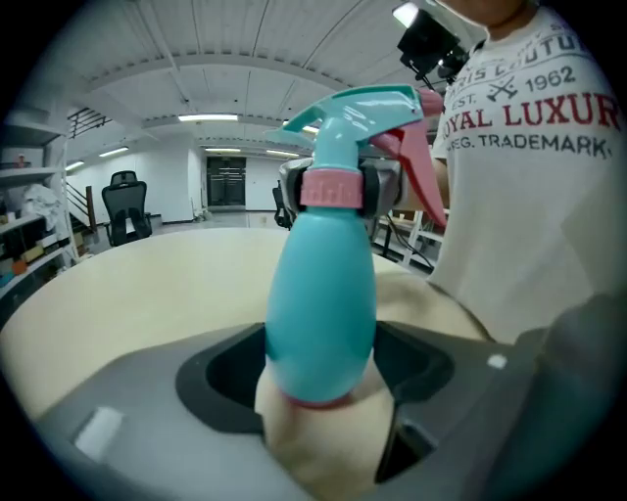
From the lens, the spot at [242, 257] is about 356 mm away.
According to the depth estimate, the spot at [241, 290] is 243 mm from the camera.
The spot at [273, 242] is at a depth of 478 mm.
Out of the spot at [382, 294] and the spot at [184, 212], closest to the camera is the spot at [382, 294].
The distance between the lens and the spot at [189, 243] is 395 mm.
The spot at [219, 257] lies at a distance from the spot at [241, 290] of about 158 mm.
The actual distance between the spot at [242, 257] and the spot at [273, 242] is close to 140 mm.
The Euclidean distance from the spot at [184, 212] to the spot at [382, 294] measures 5940 mm.
